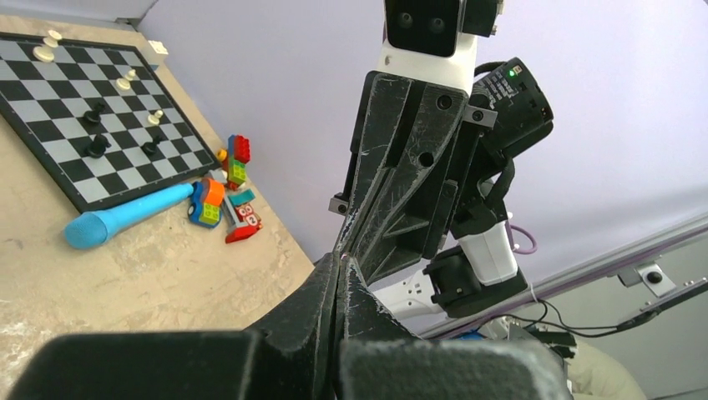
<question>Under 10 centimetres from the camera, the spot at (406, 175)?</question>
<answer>no</answer>
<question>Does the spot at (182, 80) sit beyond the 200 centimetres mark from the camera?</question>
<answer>no</answer>
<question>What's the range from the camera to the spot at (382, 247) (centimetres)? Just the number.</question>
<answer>18</answer>
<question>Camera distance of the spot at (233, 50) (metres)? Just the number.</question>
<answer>0.82</answer>
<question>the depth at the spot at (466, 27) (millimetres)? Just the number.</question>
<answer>193</answer>
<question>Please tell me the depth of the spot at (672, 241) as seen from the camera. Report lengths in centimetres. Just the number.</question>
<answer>68</answer>
